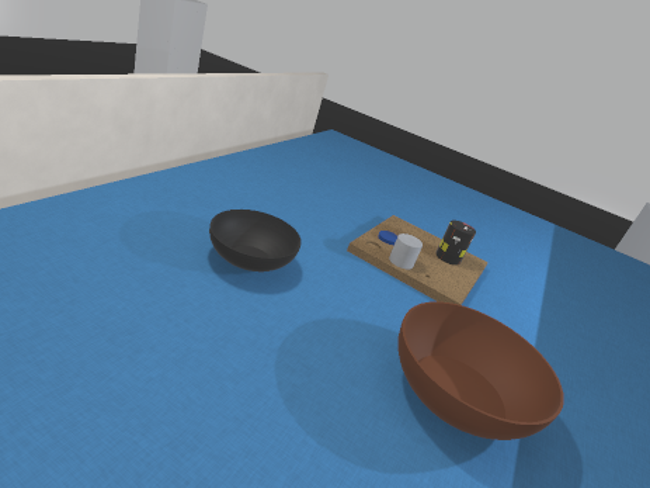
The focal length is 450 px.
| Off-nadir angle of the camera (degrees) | 62 |
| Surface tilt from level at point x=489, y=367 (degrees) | 44 |
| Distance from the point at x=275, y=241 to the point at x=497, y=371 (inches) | 12.9 |
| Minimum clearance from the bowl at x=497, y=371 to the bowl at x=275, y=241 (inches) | 6.3 |
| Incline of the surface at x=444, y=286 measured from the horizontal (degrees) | 1 |
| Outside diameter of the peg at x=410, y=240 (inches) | 1.5 |
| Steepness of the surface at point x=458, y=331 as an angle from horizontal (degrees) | 61 |
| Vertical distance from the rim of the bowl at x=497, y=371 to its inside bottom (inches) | 2.2 |
